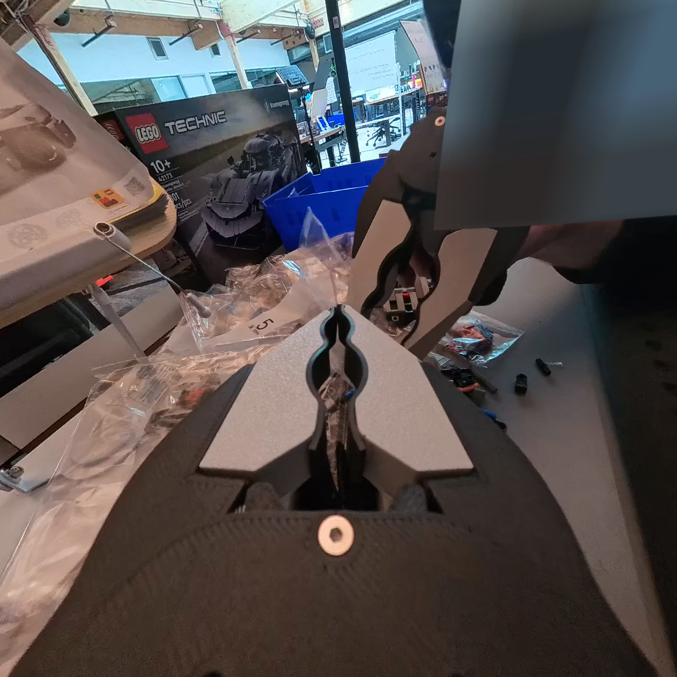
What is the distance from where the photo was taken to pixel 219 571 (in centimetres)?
4.5

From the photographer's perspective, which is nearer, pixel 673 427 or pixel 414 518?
pixel 414 518

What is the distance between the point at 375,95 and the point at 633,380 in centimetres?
601.1

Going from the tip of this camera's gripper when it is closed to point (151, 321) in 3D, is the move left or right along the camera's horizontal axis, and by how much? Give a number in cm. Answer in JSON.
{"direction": "left", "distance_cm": 31.5}

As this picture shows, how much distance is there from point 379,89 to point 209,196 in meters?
5.627

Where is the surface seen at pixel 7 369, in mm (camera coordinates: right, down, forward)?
(-1048, 97, 899)

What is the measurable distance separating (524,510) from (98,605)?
76mm

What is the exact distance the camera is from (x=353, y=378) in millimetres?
107

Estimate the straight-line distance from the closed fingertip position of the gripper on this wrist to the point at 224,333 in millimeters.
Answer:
233

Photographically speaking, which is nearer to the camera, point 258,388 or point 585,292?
point 258,388

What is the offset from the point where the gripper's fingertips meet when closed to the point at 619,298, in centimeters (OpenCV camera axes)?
(25.6, -2.1, 10.8)

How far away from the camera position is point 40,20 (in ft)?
13.457

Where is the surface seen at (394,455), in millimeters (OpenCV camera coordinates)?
(13, 27, 66)

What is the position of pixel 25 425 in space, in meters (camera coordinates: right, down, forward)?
(-0.375, 0.104, 0.340)

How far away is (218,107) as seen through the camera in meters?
0.449

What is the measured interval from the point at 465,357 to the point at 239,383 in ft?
0.768

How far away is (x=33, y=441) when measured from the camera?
31.6cm

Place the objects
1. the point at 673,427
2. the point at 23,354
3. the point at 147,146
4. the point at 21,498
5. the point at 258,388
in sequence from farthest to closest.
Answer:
the point at 23,354 → the point at 147,146 → the point at 21,498 → the point at 673,427 → the point at 258,388

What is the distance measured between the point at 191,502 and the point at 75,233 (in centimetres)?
23.0

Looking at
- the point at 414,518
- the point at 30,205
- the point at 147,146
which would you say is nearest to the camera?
the point at 414,518

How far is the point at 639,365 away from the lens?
0.205m

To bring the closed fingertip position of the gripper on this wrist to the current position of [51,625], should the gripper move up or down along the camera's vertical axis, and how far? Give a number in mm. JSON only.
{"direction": "down", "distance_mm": 59}

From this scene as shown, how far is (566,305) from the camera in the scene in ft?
0.967

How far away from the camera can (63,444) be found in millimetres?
295

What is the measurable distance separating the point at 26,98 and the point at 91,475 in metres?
0.311

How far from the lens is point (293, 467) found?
0.068 metres

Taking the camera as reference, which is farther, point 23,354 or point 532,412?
point 23,354
